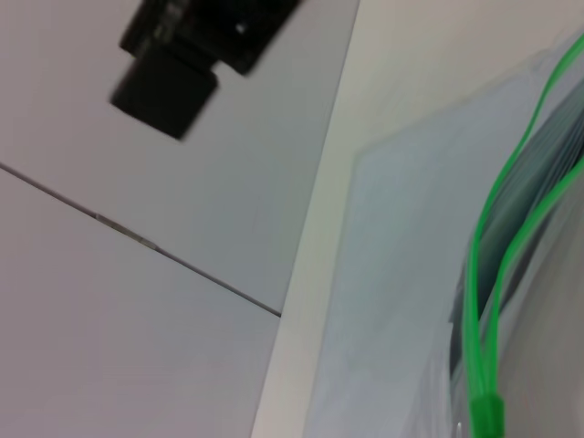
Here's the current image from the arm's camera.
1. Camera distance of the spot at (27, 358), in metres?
It's roughly 0.330 m from the lens.
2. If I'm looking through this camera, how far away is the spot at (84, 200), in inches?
14.6 in.
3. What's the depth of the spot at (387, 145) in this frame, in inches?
Its depth is about 18.4 in.
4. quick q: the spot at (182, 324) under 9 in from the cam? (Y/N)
N
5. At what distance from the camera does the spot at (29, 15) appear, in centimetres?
Its depth is about 36.6 cm.
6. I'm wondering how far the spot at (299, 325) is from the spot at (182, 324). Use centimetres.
About 9.4 cm apart.
